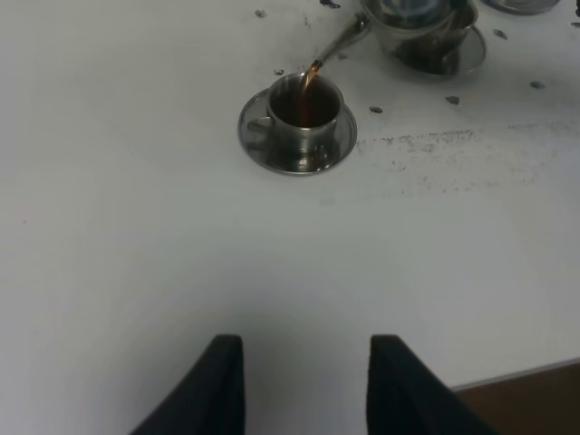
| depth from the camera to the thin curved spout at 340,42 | 19.7 inches |
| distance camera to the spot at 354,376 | 13.7 inches |
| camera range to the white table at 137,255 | 15.1 inches |
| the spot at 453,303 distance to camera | 14.9 inches |
